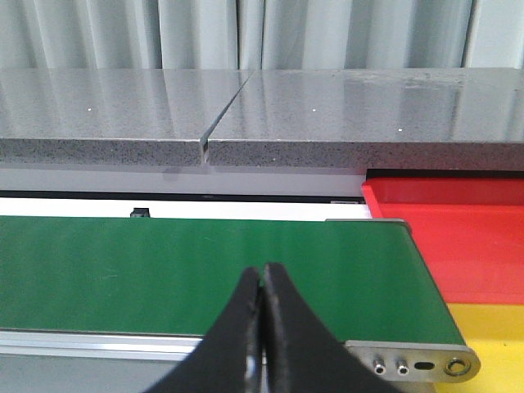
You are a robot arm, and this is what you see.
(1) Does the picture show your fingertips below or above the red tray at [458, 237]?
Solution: Below.
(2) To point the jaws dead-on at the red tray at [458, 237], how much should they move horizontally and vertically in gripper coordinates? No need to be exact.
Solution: Right: 23 cm / down: 16 cm.
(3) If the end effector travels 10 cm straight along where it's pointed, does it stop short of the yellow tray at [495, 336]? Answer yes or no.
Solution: Yes.
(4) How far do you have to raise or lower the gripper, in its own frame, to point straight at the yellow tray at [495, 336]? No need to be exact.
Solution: Down: 17 cm.
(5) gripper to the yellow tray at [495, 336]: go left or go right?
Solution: Right.
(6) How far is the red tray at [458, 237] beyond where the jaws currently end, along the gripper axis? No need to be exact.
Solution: Approximately 34 cm.
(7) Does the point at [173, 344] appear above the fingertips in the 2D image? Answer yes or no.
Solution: No.
